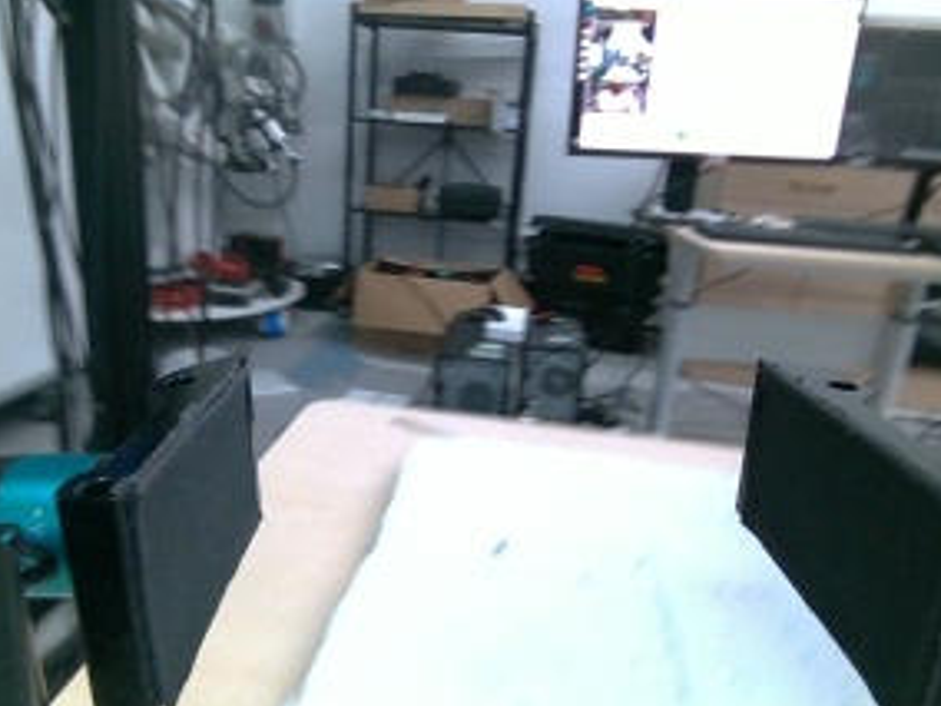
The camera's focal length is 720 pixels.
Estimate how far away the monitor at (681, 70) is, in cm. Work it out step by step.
Physical span ~ 61.1 cm
Edge pixels: (575, 68), (850, 75)
Span in the image = sqrt((850 - 575)**2 + (75 - 68)**2) = 275 px
Depth = focal length * physical span / span in the image = 720 * 61.1 / 275 = 160.0 cm
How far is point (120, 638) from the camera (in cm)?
7.1
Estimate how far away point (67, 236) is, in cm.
105.4
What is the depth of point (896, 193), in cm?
232.0
